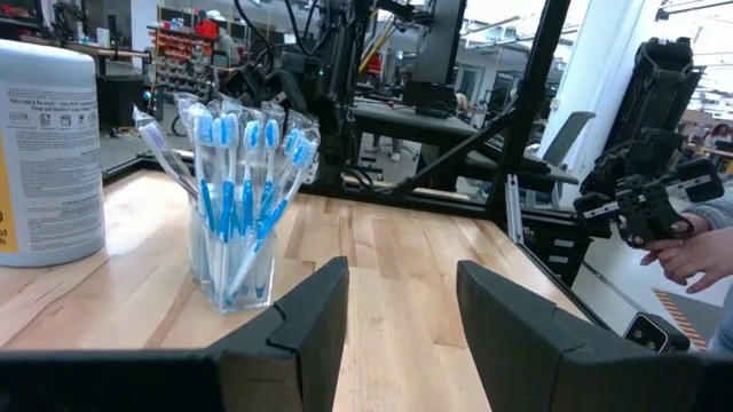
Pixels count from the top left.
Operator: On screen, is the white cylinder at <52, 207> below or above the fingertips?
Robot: above
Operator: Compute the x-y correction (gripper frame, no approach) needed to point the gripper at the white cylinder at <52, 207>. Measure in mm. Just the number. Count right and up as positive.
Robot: -283, -50
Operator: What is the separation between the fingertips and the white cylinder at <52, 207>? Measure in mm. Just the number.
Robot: 349
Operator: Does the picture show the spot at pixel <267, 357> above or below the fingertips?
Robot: below
